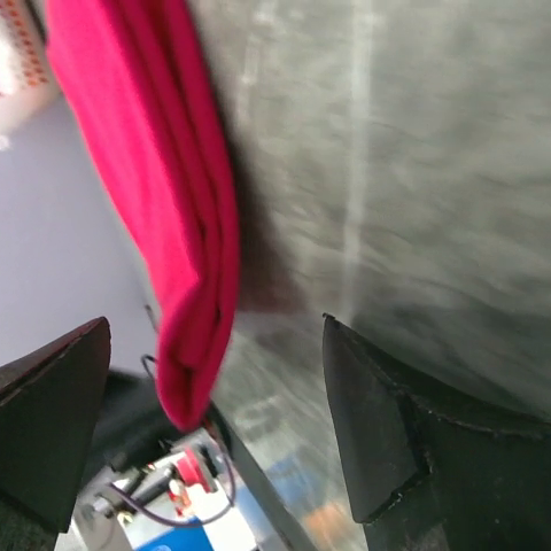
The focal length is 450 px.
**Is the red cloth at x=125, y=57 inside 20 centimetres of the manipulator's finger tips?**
yep

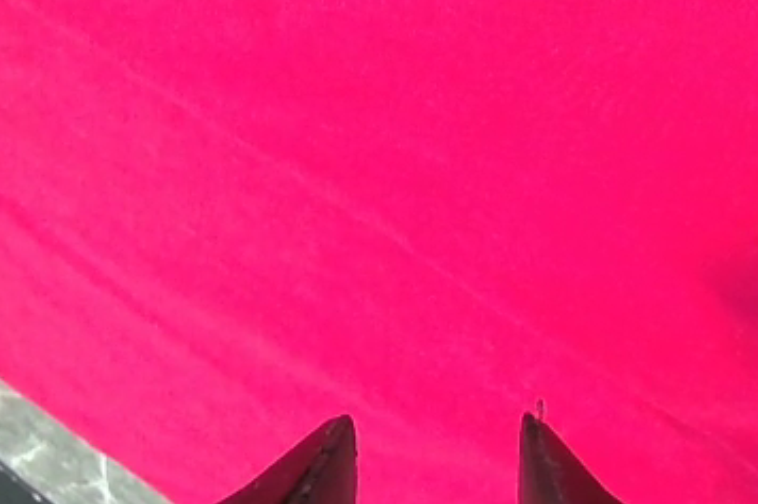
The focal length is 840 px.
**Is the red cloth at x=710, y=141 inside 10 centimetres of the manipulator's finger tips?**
yep

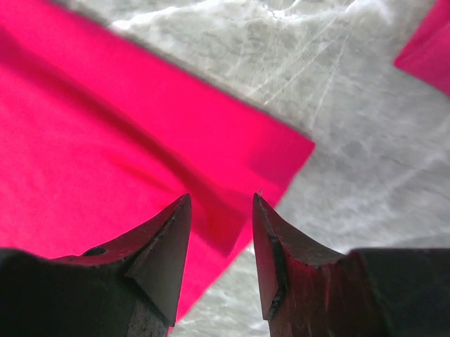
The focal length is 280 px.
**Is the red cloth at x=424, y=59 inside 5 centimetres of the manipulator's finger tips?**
nope

